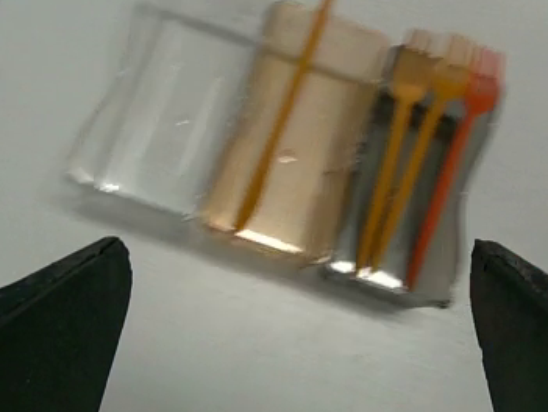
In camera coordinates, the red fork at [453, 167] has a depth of 0.411 metres.
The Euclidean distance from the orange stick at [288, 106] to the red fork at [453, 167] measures 0.120 metres.
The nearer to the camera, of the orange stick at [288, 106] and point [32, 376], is point [32, 376].
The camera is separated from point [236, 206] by 0.405 metres.
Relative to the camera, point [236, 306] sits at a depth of 0.418 metres.
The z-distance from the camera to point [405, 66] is 0.399 metres.
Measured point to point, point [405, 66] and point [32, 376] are 0.343 metres apart.
